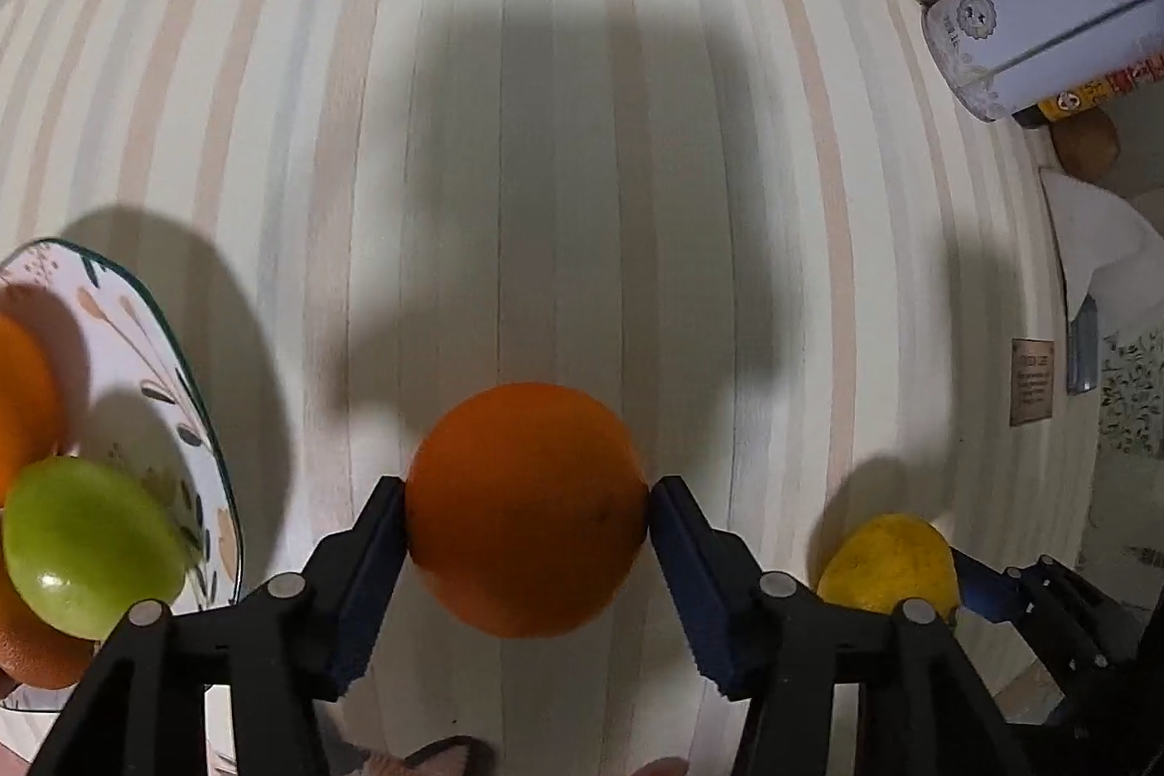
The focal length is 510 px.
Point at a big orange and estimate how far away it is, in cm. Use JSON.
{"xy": [526, 490], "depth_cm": 10.0}
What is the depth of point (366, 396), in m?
0.14
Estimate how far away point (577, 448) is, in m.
0.10
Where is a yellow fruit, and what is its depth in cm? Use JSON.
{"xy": [895, 557], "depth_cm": 12.4}
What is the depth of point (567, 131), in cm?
15.1
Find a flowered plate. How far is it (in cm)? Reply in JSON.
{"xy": [135, 412], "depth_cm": 12.5}
